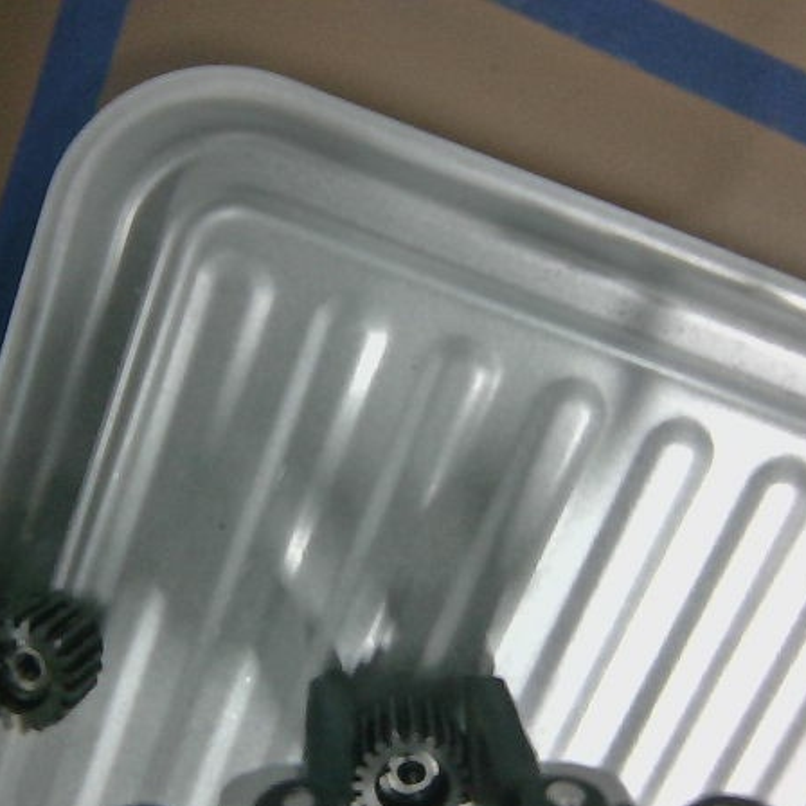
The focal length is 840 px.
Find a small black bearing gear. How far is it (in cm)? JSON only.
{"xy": [31, 655], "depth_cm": 14.3}
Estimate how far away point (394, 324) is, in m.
0.139
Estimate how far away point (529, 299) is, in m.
0.138
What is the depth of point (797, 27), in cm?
13.0
